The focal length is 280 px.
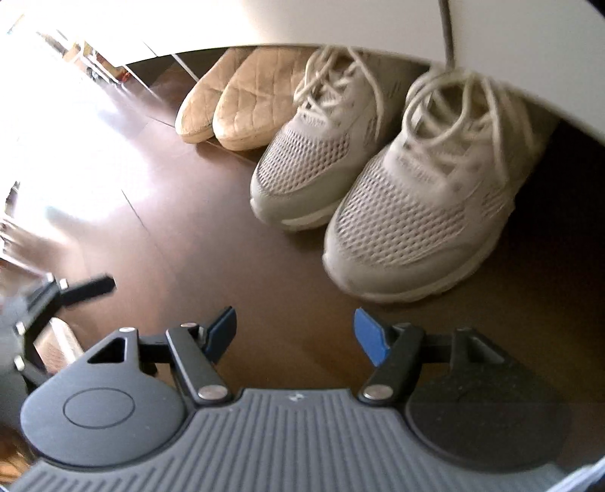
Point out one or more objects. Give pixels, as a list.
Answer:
- wooden floor (125, 178)

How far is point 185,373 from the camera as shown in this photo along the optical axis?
6.6 cm

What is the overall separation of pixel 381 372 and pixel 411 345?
0.019m

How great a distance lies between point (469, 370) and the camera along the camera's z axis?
0.060 meters

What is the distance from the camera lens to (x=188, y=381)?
0.062m

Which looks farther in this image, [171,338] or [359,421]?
[171,338]

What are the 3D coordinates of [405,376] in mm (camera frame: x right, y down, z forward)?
(25, 30, 65)

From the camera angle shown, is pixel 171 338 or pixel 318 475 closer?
pixel 318 475

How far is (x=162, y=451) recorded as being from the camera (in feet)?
0.124

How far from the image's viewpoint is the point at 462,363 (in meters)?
0.064

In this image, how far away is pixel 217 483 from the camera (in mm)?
34

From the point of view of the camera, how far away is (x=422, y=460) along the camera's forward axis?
3.8cm

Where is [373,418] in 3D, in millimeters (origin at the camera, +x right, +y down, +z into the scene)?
(14, 33, 51)

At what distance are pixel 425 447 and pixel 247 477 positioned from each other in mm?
33

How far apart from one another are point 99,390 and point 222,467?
38 millimetres

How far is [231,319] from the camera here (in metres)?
0.119

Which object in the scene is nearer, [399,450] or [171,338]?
[399,450]
